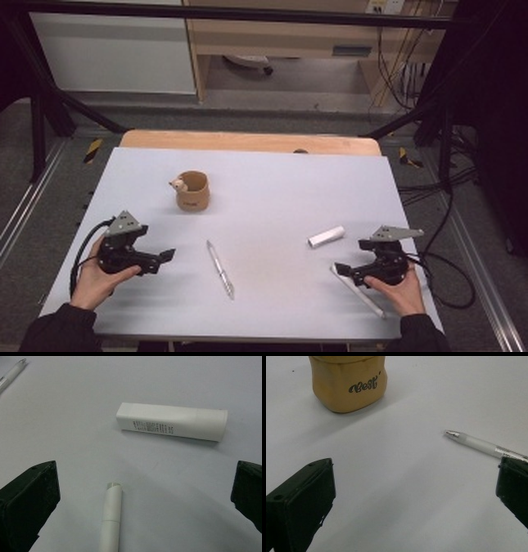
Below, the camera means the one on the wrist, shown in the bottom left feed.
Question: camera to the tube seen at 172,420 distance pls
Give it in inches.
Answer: Around 5.5 inches

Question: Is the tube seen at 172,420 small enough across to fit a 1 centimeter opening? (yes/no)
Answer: No

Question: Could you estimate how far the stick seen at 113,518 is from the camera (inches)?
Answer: Around 4.8 inches

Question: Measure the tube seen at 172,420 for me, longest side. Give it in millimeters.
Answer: Around 87 millimeters

